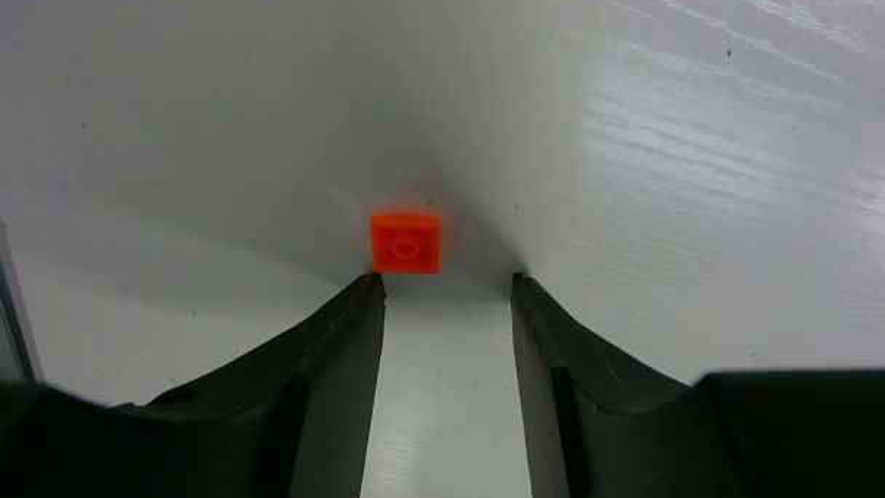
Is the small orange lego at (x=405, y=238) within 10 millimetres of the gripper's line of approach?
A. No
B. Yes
A
